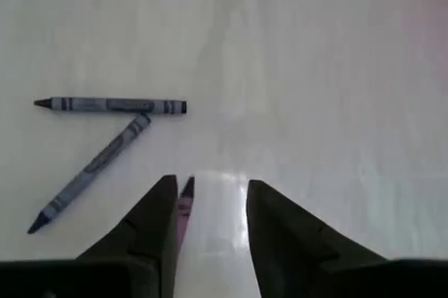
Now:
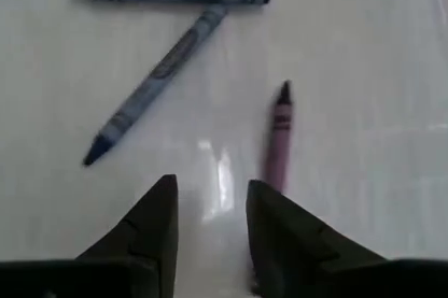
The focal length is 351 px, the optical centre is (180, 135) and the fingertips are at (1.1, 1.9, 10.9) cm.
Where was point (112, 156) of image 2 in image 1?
[50, 228]
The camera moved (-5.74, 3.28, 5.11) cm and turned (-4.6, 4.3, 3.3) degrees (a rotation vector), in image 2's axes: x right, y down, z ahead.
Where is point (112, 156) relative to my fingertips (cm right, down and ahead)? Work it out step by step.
In image 1: (50, 228)
Lens distortion: small
Corrected for the turn = (50, 228) rotated by (4.6, -4.3, -3.3) degrees = (27, 209)
Shift in x = 27 - 112 = -85 px
Pixels from centre = 27 - 180 = -153 px
Depth = (focal length × move right - pixels from centre × move ahead) / shift = (351 × (-5.74) - (-153) × 5.11) / (-85) = (-2014.74 - (-781.83)) / (-85) = -1232.91 / (-85) = 14.5 cm
Right of the camera = (x - centre x) × depth / focal length = (112 - 180) × 14.5 / 351 = -2.8 cm
Down from the camera = (y - centre y) × depth / focal length = (156 - 135) × 14.5 / 351 = 0.9 cm
Offset = (right, down, depth) - fingertips = (-2.8, 0.9, 14.5) - (1.1, 1.9, 10.9) = (-3.9, -1.0, 3.6) cm
Would the fingertips close on that exact spot? no
